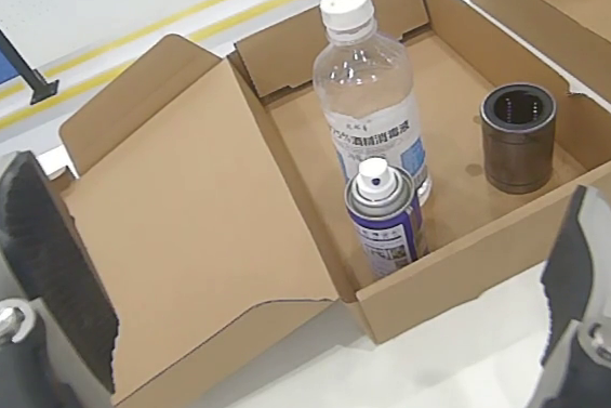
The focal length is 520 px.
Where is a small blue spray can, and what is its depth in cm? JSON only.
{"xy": [385, 216], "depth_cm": 30.4}
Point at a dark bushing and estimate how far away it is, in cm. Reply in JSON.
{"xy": [519, 132], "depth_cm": 34.9}
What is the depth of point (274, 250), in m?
0.346
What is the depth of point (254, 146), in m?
0.421
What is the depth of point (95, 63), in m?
2.434
